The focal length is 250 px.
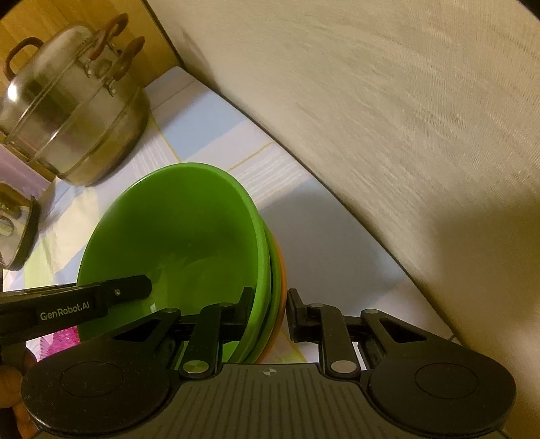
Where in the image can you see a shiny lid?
(17, 230)

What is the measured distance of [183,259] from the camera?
0.182m

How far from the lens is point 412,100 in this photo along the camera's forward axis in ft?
0.290

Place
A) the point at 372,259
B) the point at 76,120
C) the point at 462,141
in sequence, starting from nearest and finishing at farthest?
the point at 462,141 < the point at 372,259 < the point at 76,120

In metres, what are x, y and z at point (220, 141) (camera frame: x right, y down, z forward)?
(-0.067, -0.130, 0.336)

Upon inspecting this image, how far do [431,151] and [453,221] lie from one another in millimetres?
42

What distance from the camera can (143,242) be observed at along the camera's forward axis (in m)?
0.168

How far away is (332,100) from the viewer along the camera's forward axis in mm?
149

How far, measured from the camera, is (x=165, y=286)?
17.7cm

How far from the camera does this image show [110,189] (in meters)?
0.379

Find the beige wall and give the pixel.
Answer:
(371,101)

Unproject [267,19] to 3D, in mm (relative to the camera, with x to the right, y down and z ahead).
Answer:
(-1, -150, 130)

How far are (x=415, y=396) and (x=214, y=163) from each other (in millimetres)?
327

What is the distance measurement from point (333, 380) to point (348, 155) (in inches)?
6.69

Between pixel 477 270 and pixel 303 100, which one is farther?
pixel 303 100

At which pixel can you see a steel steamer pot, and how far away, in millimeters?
(74,111), 263 millimeters

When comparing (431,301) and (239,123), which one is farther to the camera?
(239,123)

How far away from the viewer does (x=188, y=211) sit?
0.162 metres

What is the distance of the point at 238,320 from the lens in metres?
0.092

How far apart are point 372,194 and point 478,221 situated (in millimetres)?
101
